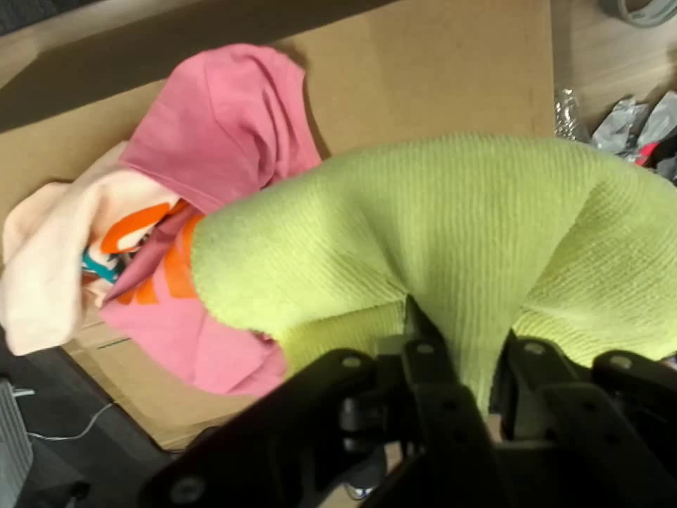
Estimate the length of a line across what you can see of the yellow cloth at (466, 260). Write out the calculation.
Actual span: about 7.9 cm
Edges: (449, 137), (486, 400)
Apparent span = sqrt((486 - 449)^2 + (400 - 137)^2) = 266 px
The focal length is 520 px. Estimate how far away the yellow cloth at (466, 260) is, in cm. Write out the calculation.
Depth = focal length * actual span / apparent span = 520 * 7.9 / 266 = 15.4 cm
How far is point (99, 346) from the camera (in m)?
0.491
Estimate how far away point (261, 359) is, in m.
0.398
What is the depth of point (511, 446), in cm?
9.6
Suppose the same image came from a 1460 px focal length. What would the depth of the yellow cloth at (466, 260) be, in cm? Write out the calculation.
Depth = focal length * actual span / apparent span = 1460 * 7.9 / 266 = 43.4 cm
